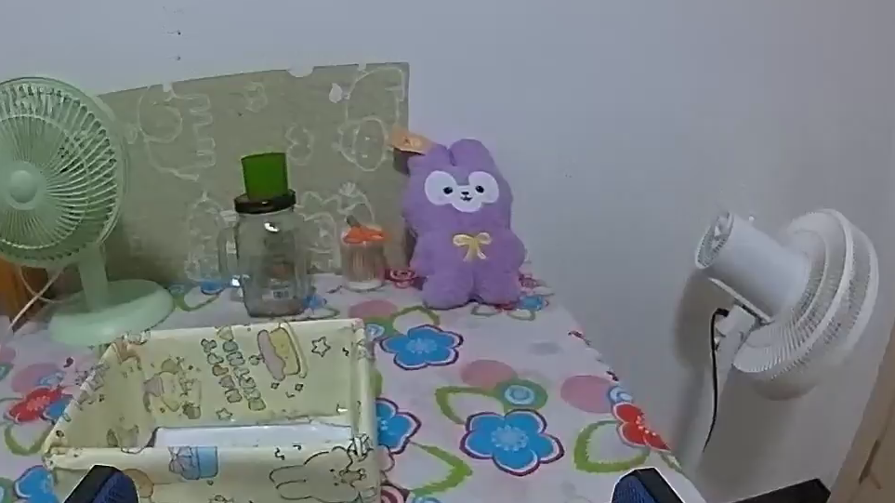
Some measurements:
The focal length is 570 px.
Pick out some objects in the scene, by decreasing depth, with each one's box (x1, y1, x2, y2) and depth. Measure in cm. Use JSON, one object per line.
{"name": "green patterned board", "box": [102, 63, 409, 283], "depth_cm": 72.6}
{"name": "small orange-lidded jar", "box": [340, 223, 387, 292], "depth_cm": 70.3}
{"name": "purple plush toy", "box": [402, 139, 526, 309], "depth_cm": 66.5}
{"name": "glass jar", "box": [218, 192, 311, 317], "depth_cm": 64.7}
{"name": "white electric fan", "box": [696, 209, 878, 405], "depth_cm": 61.6}

